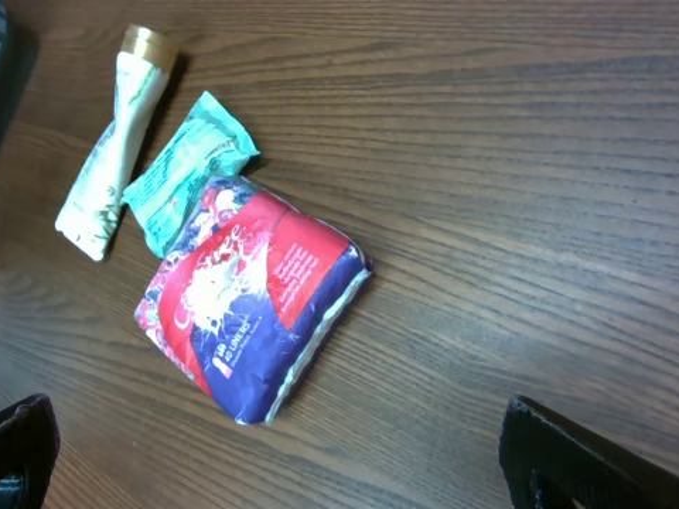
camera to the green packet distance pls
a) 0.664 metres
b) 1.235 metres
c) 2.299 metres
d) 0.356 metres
d
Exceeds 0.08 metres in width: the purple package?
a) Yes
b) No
a
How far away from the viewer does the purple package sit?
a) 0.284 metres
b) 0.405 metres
a
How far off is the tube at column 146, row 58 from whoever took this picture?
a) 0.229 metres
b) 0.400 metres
b
